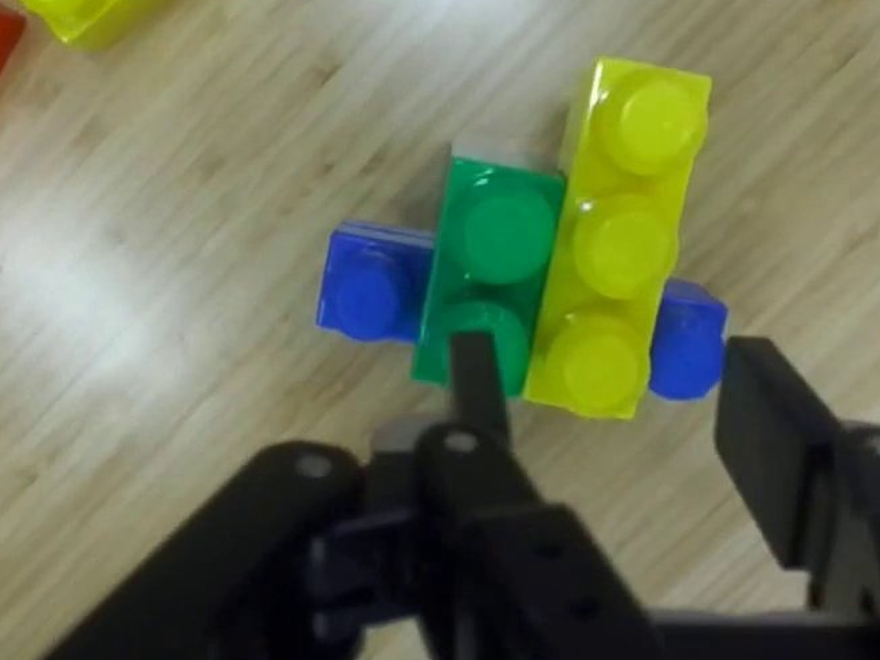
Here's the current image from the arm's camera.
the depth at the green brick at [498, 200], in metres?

0.242m.

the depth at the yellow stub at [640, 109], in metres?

0.239m.

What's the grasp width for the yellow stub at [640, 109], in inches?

1.2in.

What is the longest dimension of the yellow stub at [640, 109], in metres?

0.089m.

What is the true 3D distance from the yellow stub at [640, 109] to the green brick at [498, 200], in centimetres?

4.1cm.

